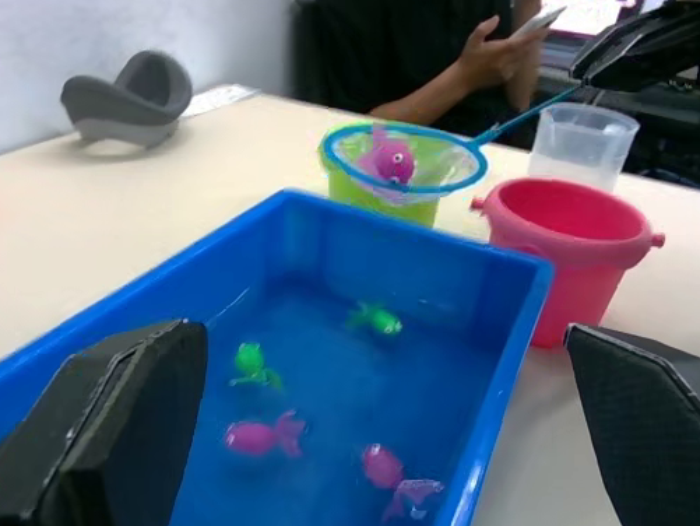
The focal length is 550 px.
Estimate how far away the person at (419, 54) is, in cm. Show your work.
Real size: about 44.5 cm
Edges: (294, 54), (538, 54)
Size in pixels = 538 - 294 = 244 px
Distance from the camera = focal length * real size / size in pixels = 550 * 44.5 / 244 = 100.3 cm
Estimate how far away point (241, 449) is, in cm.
25.0
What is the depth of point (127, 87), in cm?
65.6
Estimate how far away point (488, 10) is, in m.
1.008
